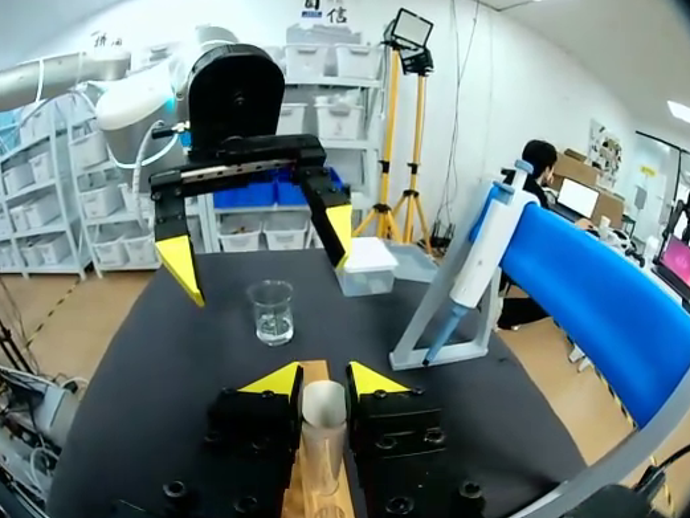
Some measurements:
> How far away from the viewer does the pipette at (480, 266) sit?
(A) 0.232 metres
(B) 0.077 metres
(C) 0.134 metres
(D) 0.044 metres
A
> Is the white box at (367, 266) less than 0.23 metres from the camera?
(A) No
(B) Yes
A
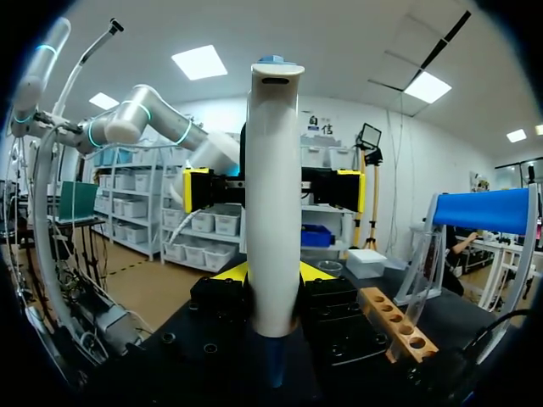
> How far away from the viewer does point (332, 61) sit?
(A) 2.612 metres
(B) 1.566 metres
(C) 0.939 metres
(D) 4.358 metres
B
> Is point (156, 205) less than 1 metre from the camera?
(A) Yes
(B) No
B
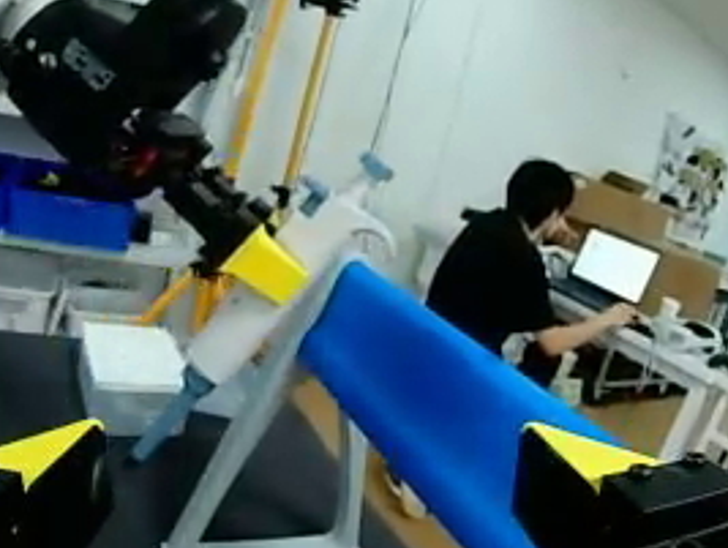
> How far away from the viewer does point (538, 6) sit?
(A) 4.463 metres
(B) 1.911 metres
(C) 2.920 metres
C
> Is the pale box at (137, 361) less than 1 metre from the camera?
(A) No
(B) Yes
B
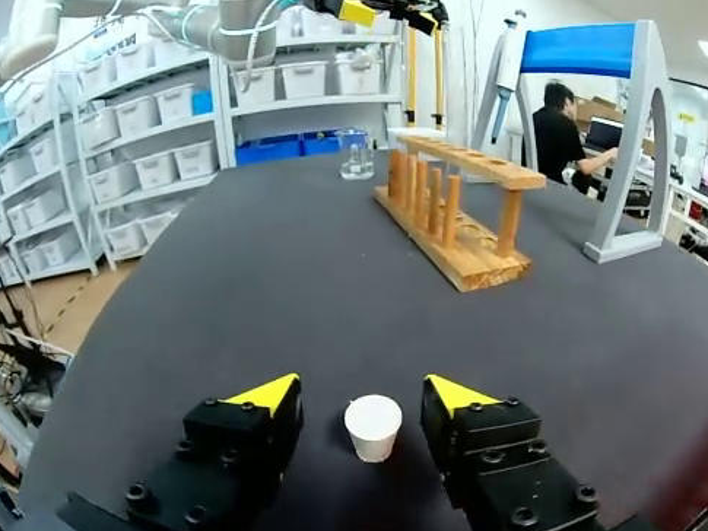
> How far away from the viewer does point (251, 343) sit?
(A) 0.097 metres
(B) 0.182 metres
B
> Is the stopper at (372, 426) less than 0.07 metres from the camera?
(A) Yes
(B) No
B
